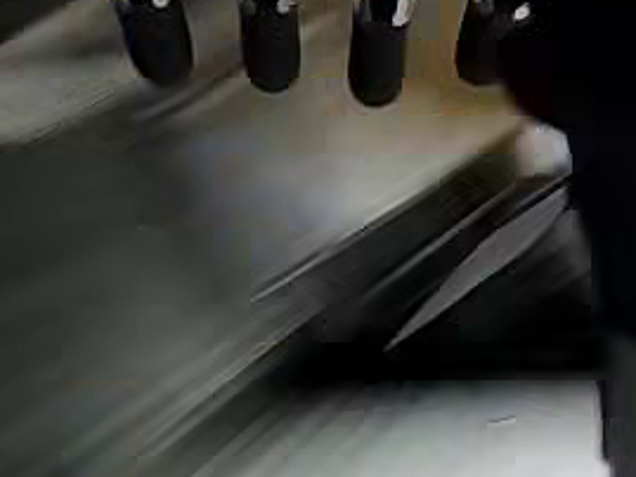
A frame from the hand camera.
For point [157, 24] versus point [573, 166], closer to the camera is point [573, 166].
Looking through the camera, point [613, 430] is about 3.1in away.
The camera is separated from point [270, 55] by 7.1in.
